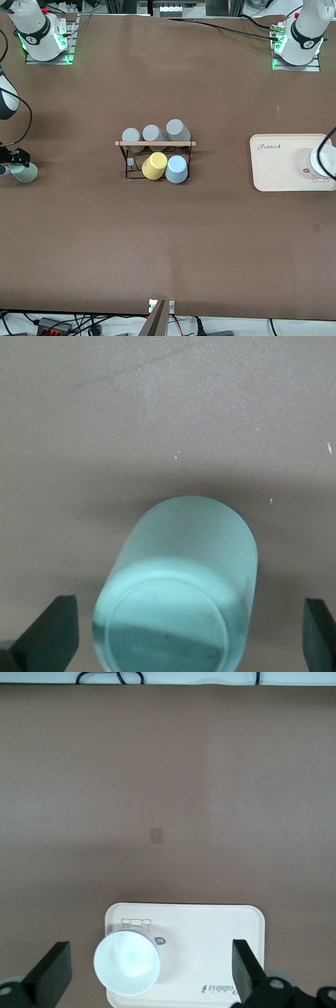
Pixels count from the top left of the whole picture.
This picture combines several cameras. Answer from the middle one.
Gripper needs to face the tumbler at (177, 601). What's the shift across and up/down? Give it in inches. Leave out the unit. Positive means right and up.
(-0.2, 0.7)

Depth reading at the tumbler at (177, 601)? Give it in inches. Leave out the unit.
5.2

